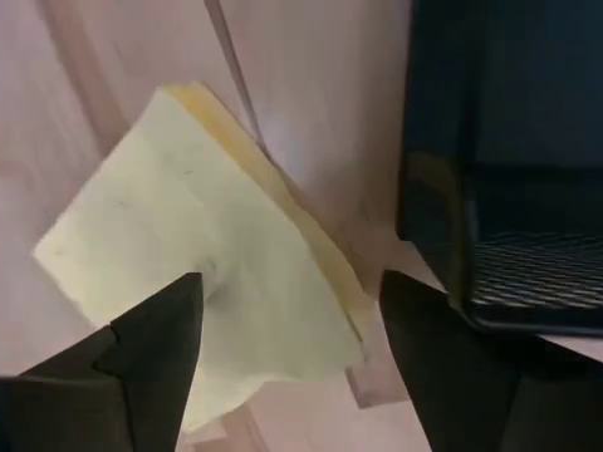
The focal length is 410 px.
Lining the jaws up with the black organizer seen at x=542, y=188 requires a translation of 5.6 cm to the right and 3.0 cm up.
